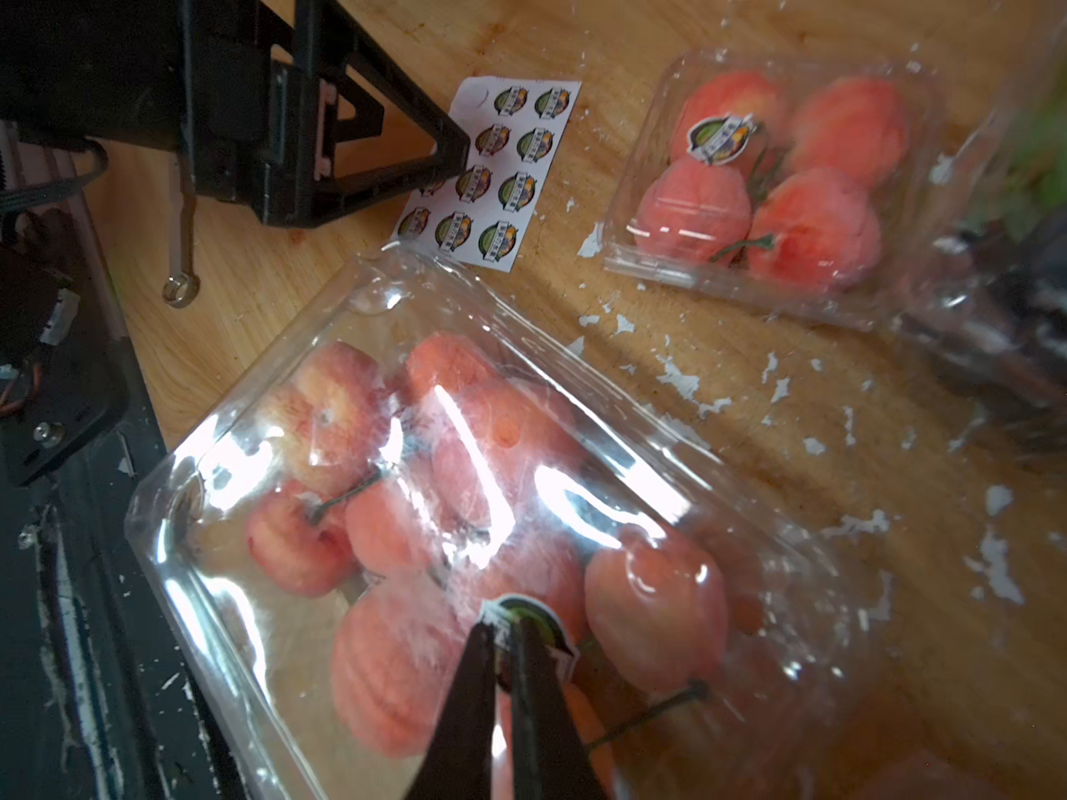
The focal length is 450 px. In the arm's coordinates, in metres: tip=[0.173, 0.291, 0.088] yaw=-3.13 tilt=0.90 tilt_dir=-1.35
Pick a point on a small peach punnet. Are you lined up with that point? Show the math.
Small peach punnet: at (772, 173)
Spot straight below the gripper: (561, 627)
Error right in the picture ≈ 0.089 m
Error up in the picture ≈ 0.143 m
Picture right, in the arm's axes = (cos(yaw), sin(yaw)) = (cos(-3.13), sin(-3.13)) = (-1.000, -0.012)
Picture up, in the arm's axes = (-sin(yaw), cos(yaw)) = (0.012, -1.000)
Move = error right × picture right + error up × picture up = 0.089 × (-1.000, -0.012) + 0.143 × (0.012, -1.000) = (-0.087, -0.144) m
Goal = tip + move = (0.173, 0.291) + (-0.087, -0.144) = (0.086, 0.147) m
Length of the move = √((-0.087)² + (-0.144)²) = 0.168 m
Lined up (within 0.02 m)? 0.168 ≥ 0.02, so no
